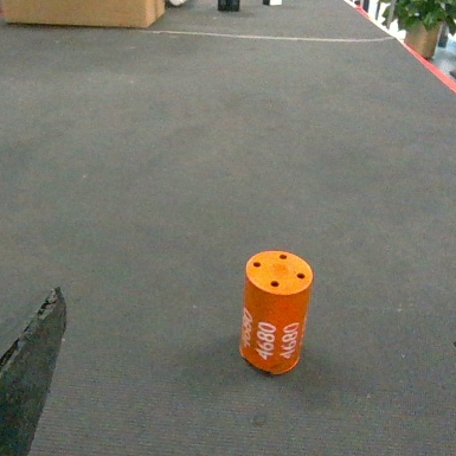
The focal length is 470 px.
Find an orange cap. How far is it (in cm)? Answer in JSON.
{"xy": [275, 310], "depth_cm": 30.7}
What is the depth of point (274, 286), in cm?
30.8
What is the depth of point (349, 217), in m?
0.526
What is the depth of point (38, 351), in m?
0.085
